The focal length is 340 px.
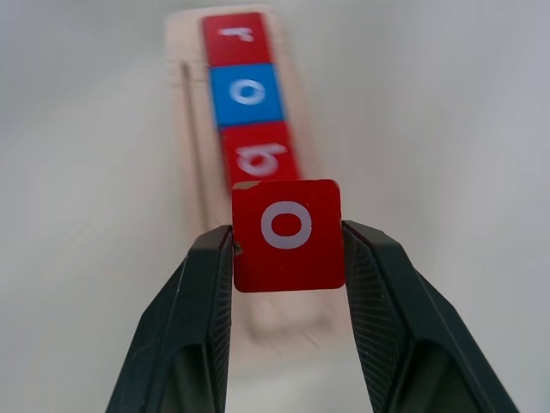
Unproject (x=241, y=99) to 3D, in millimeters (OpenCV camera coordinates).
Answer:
(-13, -46, 148)

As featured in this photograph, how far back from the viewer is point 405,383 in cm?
6.2

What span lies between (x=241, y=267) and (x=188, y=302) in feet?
0.103

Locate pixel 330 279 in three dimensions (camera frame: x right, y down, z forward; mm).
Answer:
(17, 21, 95)

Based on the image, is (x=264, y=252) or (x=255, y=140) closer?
(x=264, y=252)

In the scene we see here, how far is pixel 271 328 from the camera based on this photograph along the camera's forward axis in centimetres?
13.0

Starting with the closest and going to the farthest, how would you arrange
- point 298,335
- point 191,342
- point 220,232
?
point 191,342 < point 220,232 < point 298,335

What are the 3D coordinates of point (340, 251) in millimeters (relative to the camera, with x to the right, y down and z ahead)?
(20, 13, 95)

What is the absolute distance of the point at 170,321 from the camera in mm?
62

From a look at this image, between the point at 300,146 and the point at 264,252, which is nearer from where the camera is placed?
the point at 264,252

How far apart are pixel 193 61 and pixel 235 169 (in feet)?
0.191

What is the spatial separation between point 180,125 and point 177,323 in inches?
4.19

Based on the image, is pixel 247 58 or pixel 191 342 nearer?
pixel 191 342

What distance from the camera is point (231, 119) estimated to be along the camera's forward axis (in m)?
0.144

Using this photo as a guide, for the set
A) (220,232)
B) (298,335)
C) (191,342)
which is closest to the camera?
(191,342)

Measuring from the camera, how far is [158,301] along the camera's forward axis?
65 millimetres

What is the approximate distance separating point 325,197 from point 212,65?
0.308 feet

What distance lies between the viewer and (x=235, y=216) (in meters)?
0.096

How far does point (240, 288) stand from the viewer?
0.311ft

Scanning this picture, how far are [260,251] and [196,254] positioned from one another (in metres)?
0.024

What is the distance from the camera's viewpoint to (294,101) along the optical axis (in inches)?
6.16

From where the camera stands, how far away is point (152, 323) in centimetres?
6.2

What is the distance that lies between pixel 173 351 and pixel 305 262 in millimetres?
47
